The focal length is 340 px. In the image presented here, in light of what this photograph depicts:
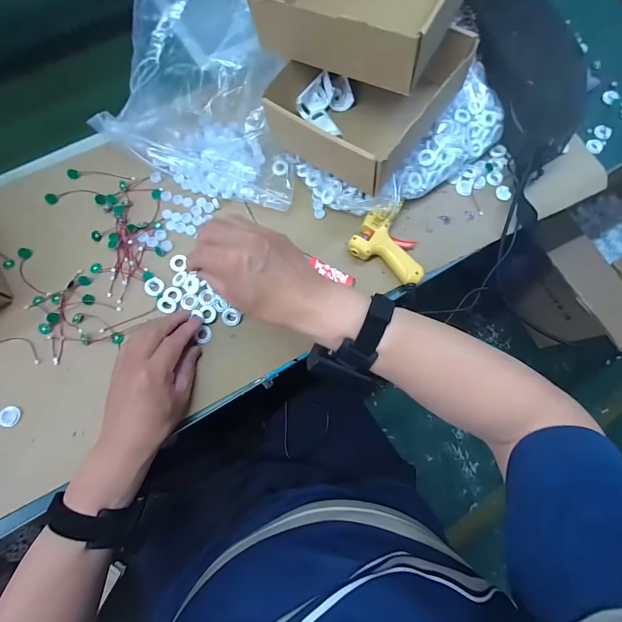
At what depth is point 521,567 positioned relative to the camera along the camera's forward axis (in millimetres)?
242

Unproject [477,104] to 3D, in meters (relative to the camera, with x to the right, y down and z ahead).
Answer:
(0.233, -0.290, 0.475)

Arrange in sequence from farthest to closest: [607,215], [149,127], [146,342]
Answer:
[607,215] → [149,127] → [146,342]

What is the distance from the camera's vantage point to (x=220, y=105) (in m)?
0.499

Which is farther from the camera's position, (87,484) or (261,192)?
(261,192)

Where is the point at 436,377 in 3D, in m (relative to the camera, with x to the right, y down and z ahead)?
(0.120, 0.063, 0.322)

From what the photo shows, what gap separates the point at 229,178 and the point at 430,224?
285 mm

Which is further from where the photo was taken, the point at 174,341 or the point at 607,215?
the point at 607,215

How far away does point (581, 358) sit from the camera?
3.776 feet

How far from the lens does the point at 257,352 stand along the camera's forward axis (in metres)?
0.431

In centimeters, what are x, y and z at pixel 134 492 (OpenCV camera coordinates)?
(-18.2, 18.8, 35.0)

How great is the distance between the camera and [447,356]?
1.043ft

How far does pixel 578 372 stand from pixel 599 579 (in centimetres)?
121.7

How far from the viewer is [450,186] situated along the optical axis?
0.499 m

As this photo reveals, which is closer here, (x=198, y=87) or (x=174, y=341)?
(x=174, y=341)

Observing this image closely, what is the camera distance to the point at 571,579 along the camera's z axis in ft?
0.667

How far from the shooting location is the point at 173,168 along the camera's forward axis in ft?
1.588

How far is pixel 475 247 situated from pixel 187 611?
1.810 ft

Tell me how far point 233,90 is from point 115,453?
0.496m

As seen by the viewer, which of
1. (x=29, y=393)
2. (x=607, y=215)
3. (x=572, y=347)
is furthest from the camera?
(x=572, y=347)

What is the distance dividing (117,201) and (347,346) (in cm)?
38.8

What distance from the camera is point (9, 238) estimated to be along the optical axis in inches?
18.62

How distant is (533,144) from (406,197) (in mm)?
170
